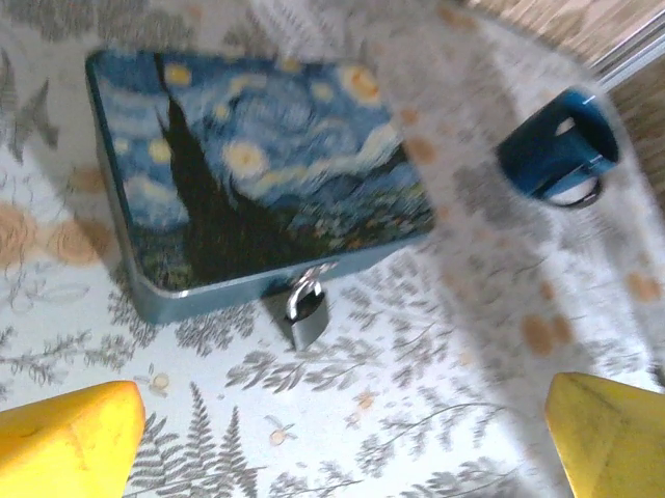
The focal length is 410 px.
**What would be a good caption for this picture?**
A padlocked tin with a swirling night-sky painting shares a botanical tablecloth with a blue mug.

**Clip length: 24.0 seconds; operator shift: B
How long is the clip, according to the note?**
24.0 seconds

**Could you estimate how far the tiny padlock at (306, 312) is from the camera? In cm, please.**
24.1 cm

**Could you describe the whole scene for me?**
A tin box with a Starry Night style painting on its lid sits on a pale tablecloth printed with leaves, ferns and flowers, with a small padlock hanging at its front. A dark blue mug lies nearby, towards the upper right. Two yellow gripper fingers poke in at the lower corners.

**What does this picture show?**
It shows a robot or hand-held gripper's view of a decorated, padlocked box and a blue mug on a patterned tablecloth.

